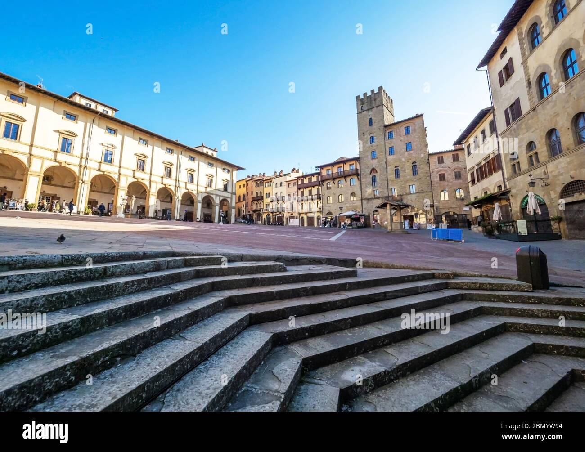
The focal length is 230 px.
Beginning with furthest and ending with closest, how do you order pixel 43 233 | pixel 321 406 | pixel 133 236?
1. pixel 133 236
2. pixel 43 233
3. pixel 321 406

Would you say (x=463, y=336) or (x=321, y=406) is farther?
(x=463, y=336)

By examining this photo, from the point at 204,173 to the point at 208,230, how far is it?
85.7 ft

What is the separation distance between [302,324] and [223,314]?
3.01ft

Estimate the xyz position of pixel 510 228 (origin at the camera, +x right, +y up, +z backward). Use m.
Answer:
(14.68, -0.18, -15.61)

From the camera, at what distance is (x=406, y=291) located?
4016 mm

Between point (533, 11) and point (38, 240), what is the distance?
86.1 feet

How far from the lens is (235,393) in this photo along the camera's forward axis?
1.72m

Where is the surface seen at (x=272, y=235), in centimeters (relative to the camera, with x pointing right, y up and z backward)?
(-110, -53, -1305)

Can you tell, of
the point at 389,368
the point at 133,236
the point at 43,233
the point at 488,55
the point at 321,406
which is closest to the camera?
the point at 321,406

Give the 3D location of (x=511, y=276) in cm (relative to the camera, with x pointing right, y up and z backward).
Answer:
(456, -106, -481)

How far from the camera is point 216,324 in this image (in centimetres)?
235

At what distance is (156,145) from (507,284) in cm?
3643

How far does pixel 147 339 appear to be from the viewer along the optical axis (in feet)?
6.04

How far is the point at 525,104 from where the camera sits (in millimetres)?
15727

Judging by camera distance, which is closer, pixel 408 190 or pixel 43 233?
pixel 43 233

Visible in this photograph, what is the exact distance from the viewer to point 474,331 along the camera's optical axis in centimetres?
312

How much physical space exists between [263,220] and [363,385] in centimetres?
5322

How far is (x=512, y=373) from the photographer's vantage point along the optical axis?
263 centimetres

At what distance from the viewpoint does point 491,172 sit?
21.3 metres

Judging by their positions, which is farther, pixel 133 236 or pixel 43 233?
pixel 133 236

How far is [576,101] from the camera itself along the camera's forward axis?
11945 mm

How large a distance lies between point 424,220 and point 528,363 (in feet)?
112
